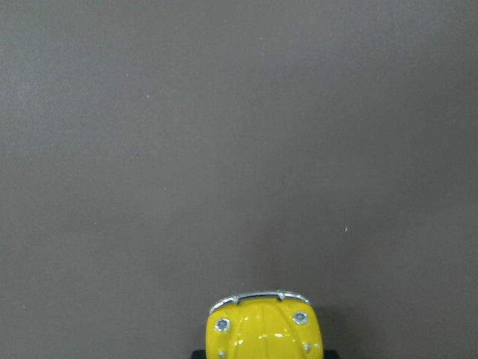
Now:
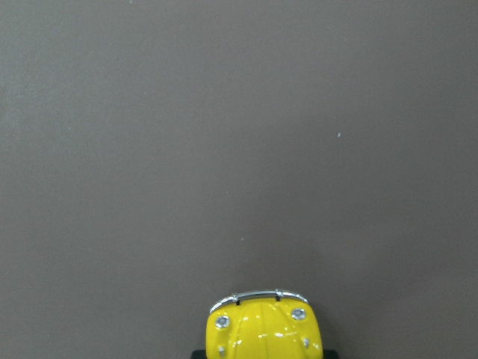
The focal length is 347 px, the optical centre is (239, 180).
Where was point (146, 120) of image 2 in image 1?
[166, 216]
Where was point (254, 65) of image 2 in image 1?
[266, 160]
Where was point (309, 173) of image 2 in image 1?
[318, 265]
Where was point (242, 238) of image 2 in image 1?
hidden
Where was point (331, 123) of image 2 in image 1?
[339, 217]
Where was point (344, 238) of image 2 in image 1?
[349, 325]
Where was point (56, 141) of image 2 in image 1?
[84, 237]
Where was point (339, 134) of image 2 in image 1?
[346, 228]
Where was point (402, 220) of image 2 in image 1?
[403, 307]
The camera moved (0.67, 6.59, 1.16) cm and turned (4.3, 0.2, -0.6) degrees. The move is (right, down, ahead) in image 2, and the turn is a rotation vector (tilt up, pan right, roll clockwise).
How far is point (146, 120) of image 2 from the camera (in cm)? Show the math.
Same point in image 1: (166, 216)
Lens distortion: small
Without the rotation = (166, 216) rotated by (-4.3, -0.2, 0.6) degrees = (163, 242)
Shift in y = 242 - 120 = 122 px
Pixels from centre = 242 - 180 = 62 px
Depth = (focal length * move down - pixels from centre * move ahead) / shift = (347 * 6.59 - 62 * 1.16) / 122 = (2286.73 - 71.92) / 122 = 2214.81 / 122 = 18.2 cm
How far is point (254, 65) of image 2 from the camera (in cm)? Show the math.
Same point in image 1: (266, 160)
Lens distortion: small
Without the rotation = (266, 160) rotated by (-4.3, -0.2, 0.6) degrees = (265, 186)
Shift in y = 186 - 65 = 121 px
Pixels from centre = 186 - 180 = 6 px
Depth = (focal length * move down - pixels from centre * move ahead) / shift = (347 * 6.59 - 6 * 1.16) / 121 = (2286.73 - 6.96) / 121 = 2279.77 / 121 = 18.8 cm
